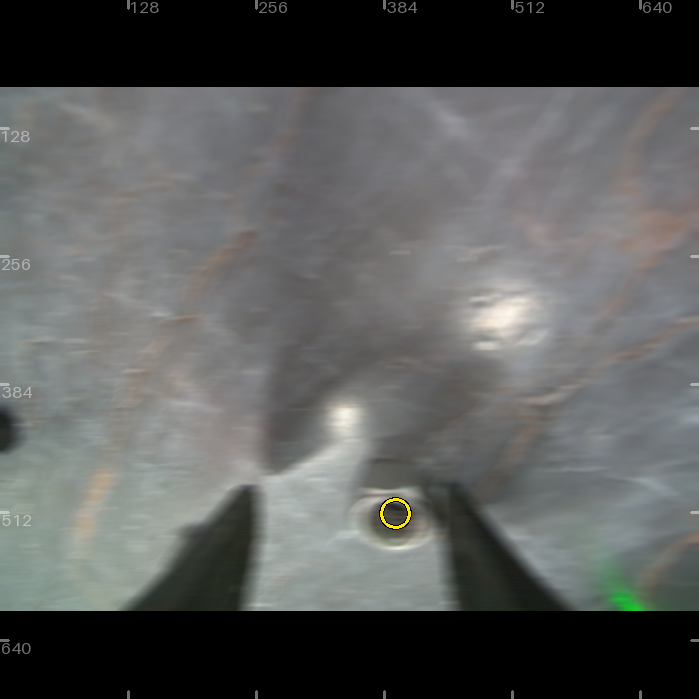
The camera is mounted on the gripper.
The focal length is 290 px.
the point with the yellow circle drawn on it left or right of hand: Right.
